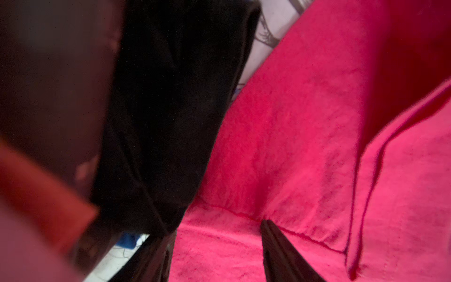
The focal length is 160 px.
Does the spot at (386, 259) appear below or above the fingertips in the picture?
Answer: below
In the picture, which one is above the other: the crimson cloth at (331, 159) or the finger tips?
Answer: the crimson cloth at (331, 159)
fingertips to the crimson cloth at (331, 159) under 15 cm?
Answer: yes
